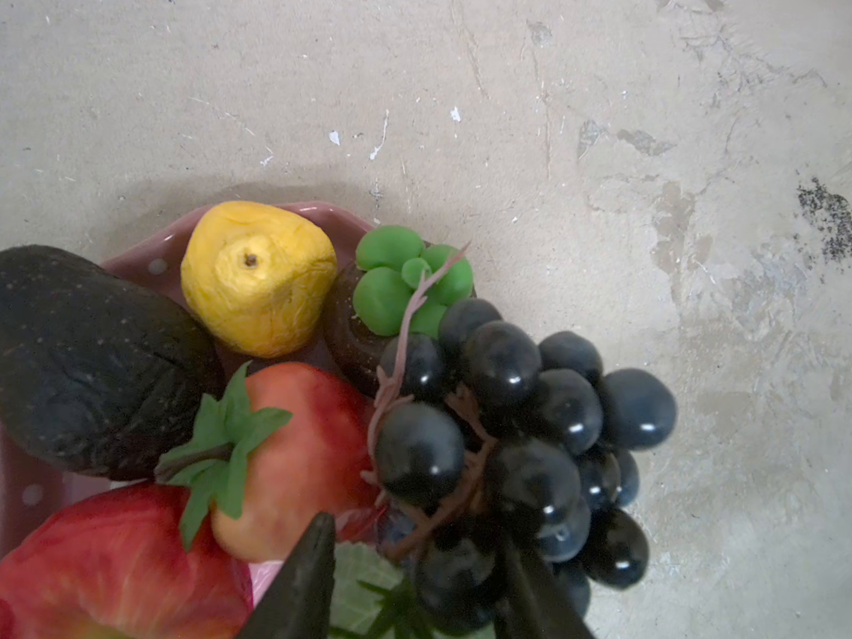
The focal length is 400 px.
Input: If a robot told to pick up whichever of the dark avocado or the yellow lemon is on the right grabbed the wrong one, which did it grab?
Output: the dark avocado
Input: Suppose a pointer is wrongly resting on the dark avocado instead of the yellow lemon. To fix it, should it slide left or right in the picture?
Output: right
Input: Which edge of the red apple, right or left as the camera sees it, should a person grab to hold it at the end farthest from the gripper?
Output: left
Input: Which way should the wrist camera pan, right or left, to bring the pink dotted fruit bowl at (x=20, y=497) to the middle of the image?
Output: left
